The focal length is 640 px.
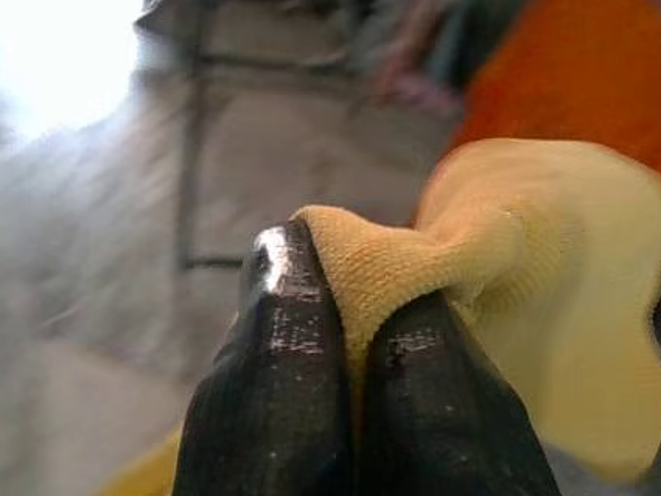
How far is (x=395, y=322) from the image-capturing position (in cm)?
6.9

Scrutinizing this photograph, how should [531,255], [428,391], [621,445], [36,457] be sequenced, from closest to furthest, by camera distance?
[428,391]
[531,255]
[621,445]
[36,457]

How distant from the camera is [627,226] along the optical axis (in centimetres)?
12.0

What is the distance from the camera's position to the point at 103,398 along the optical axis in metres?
0.91

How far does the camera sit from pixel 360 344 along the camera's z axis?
0.225 ft

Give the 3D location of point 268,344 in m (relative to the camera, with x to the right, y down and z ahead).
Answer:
(-0.006, 0.010, 0.063)

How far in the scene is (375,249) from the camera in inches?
2.91

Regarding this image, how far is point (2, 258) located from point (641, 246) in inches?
42.93

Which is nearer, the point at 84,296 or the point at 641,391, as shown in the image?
the point at 641,391

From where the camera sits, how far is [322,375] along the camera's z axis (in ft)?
0.20

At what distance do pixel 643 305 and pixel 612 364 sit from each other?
0.01 meters

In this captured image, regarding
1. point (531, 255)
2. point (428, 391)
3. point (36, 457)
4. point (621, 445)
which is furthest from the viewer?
point (36, 457)

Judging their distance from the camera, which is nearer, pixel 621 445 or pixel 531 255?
pixel 531 255

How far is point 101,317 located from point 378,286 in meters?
1.01

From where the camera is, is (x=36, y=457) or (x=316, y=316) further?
(x=36, y=457)

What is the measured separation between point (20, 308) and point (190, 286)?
0.28 m

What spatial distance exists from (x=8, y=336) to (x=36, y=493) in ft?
0.79

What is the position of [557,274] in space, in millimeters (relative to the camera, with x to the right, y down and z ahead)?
(37, 4, 107)

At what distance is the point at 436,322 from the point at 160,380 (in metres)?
0.94

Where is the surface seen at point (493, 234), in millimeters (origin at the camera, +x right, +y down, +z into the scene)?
(21, -2, 84)

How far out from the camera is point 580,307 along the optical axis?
115 mm

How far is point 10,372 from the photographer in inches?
35.19

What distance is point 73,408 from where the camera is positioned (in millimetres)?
886
